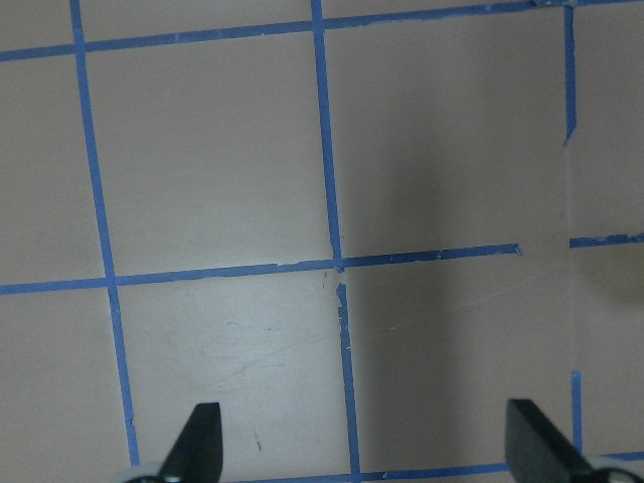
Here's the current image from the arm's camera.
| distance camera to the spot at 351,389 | 499 mm |
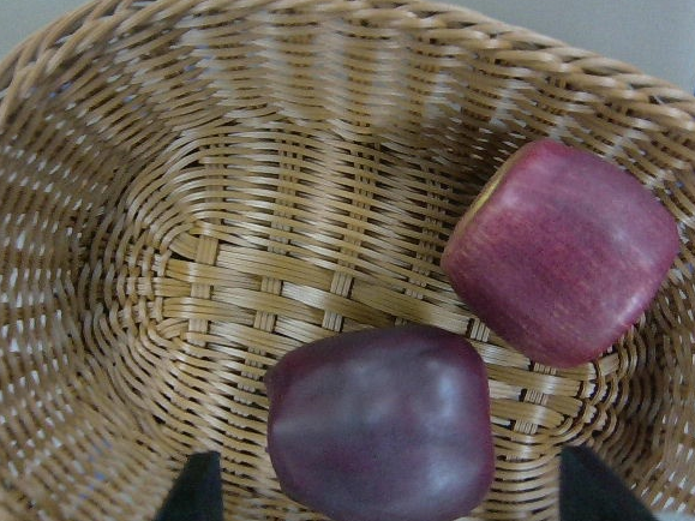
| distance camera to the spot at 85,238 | 246 mm |
